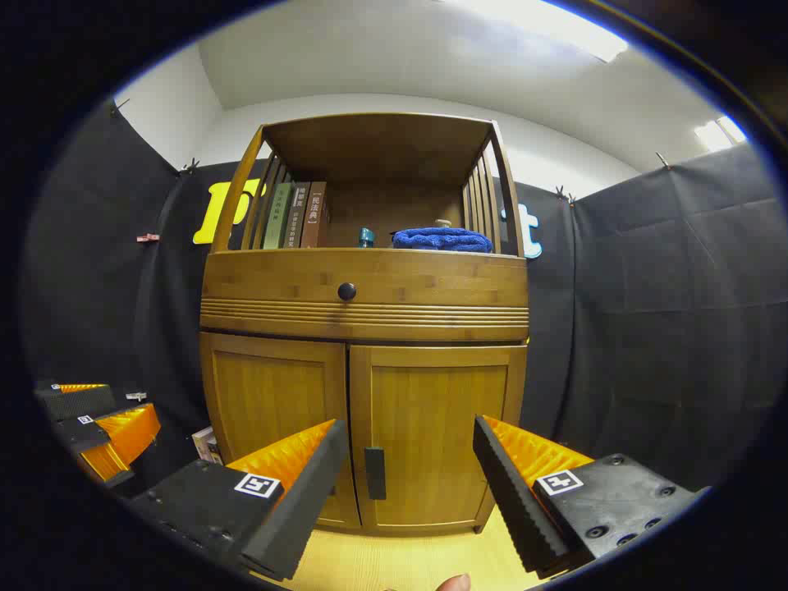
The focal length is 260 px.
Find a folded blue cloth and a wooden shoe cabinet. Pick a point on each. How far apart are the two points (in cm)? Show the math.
Folded blue cloth: at (442, 239), depth ≈ 45.0 cm
Wooden shoe cabinet: at (364, 295), depth ≈ 36.0 cm
Difference across the image ≈ 16.9 cm
Depth difference = 45.0 - 36.0 = 9.0 cm
Total distance = √(difference across the image² + depth difference²) = √(16.9² + 9.0²) = 19.1 cm
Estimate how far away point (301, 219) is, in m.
0.59
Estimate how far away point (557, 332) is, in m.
1.00
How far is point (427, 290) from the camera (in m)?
0.36
